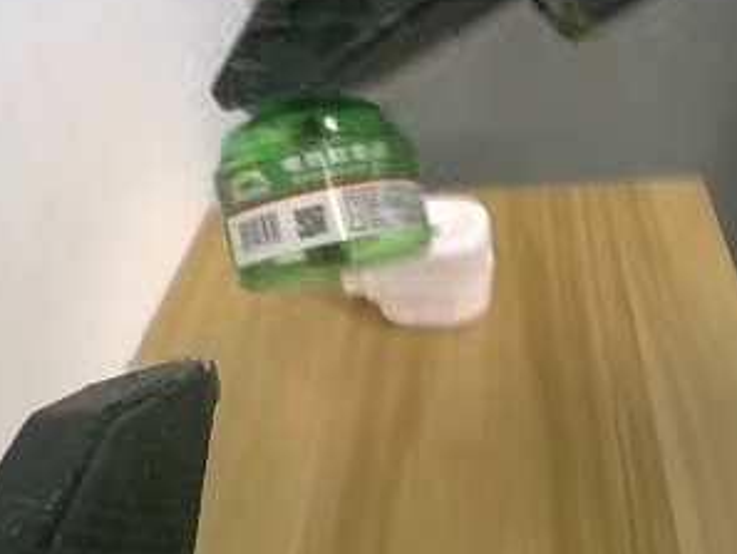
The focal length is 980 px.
The span of the green liquid bottle @ (x=318, y=177) from edge to edge is 40 mm.
Measured point to point, the white cap @ (x=440, y=289) and the green liquid bottle @ (x=318, y=177) are 289 mm apart.
